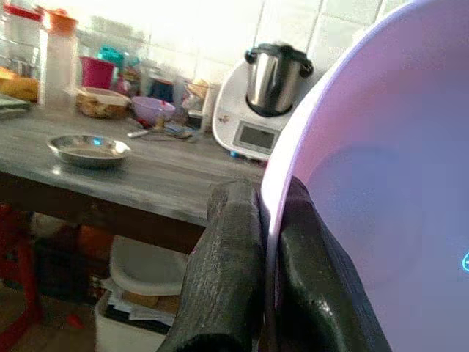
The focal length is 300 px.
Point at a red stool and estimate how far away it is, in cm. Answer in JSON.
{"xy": [20, 271], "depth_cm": 89.5}
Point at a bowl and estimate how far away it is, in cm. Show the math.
Location: (150, 110)
Opposite edges: (133, 105), (169, 116)
Span in the image = √((169 - 133)² + (116 - 105)²) = 38 px
Physical span ≈ 11.9 cm
Depth = focal length · physical span / span in the image = 300 · 11.9 / 38 = 93.9 cm
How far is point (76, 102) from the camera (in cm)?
83.9
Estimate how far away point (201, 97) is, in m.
1.05
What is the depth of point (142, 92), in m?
1.11
